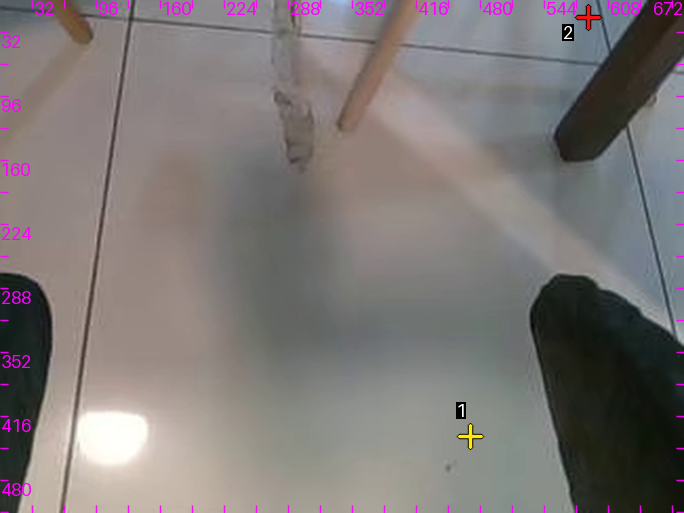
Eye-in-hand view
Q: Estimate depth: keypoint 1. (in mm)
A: 768
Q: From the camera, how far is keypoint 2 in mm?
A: 1015
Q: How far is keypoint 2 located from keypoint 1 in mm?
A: 524
